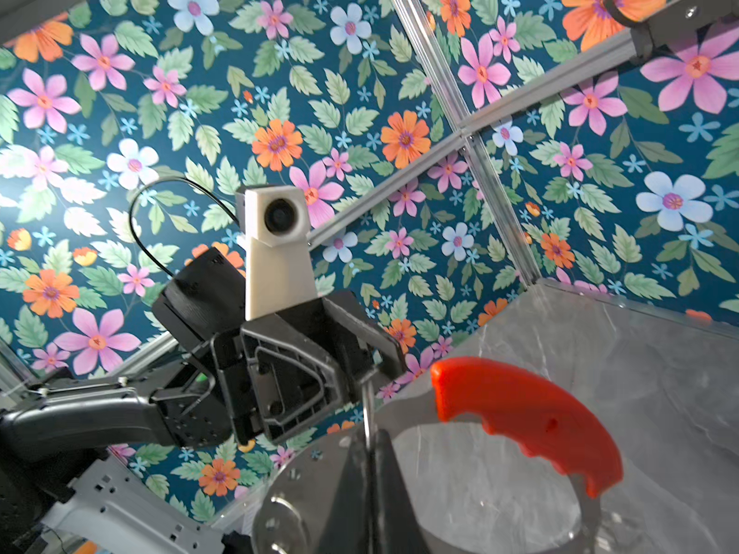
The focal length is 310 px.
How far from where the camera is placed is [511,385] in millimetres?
117

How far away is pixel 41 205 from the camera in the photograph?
572 millimetres

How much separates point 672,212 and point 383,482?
22.90 inches

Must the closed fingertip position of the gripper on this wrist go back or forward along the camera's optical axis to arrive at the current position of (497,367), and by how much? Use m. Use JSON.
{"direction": "forward", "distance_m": 0.019}

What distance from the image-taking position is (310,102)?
0.65m

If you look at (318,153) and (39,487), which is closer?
(39,487)

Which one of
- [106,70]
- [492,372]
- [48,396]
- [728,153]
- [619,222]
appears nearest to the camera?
[492,372]

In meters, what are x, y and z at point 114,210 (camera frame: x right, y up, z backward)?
(-0.497, 0.122, -0.600)

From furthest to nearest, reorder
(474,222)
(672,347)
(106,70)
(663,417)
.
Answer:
1. (474,222)
2. (106,70)
3. (672,347)
4. (663,417)

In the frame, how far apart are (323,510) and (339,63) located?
2.456 ft

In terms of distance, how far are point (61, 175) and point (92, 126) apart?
0.10m

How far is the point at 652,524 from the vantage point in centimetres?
32.8

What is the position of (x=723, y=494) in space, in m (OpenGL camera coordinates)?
(0.355, -0.205, -0.316)

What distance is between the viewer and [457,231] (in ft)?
2.54

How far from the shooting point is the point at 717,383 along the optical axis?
0.39 metres

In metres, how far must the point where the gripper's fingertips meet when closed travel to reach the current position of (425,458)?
0.52

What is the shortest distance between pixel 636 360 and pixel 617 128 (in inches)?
12.82

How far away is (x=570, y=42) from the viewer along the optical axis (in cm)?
42.0

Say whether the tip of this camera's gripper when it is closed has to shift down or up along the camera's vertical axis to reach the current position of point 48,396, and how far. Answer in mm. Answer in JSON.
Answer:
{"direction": "down", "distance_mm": 63}

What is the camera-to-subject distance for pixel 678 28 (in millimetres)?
301

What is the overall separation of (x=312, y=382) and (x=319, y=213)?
1.798 feet

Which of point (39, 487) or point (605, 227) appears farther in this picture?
point (605, 227)

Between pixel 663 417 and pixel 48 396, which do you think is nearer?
pixel 48 396

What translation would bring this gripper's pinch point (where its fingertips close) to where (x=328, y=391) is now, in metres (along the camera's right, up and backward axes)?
(-0.020, -0.007, -0.064)

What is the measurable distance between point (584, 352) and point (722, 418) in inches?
7.18

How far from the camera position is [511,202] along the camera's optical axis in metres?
0.74

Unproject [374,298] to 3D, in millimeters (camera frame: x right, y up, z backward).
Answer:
(16, -46, -754)
